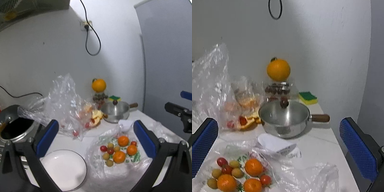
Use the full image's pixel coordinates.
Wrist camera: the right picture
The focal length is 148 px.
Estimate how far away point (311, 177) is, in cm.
27.9
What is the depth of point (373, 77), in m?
0.45
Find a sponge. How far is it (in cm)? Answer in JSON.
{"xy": [307, 98], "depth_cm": 66.1}
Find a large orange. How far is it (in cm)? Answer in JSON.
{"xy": [278, 69], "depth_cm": 57.0}
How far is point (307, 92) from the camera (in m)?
0.72
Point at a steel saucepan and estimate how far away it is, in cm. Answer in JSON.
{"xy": [284, 120], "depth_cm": 49.3}
